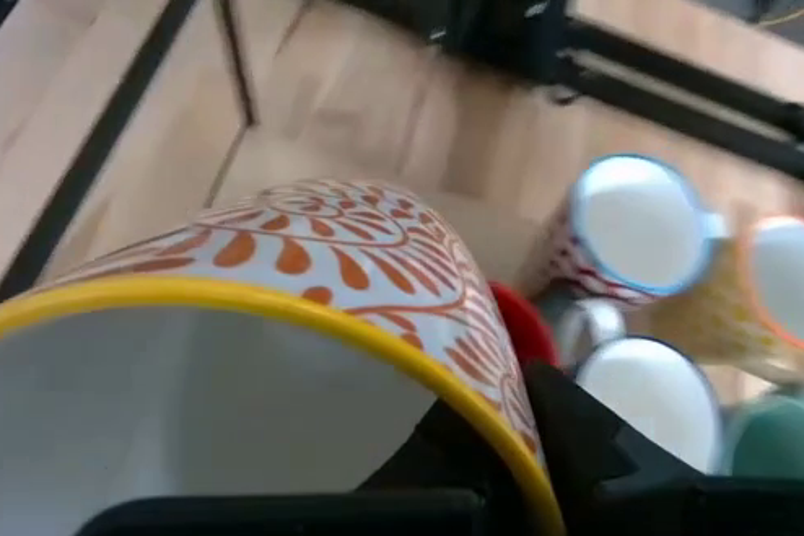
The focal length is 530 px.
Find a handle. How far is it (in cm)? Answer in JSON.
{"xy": [593, 316], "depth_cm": 27.8}
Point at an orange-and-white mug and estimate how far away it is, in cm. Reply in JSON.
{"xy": [773, 311], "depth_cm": 30.9}
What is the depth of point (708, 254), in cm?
29.7
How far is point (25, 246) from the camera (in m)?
0.350
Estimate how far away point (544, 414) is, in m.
0.080
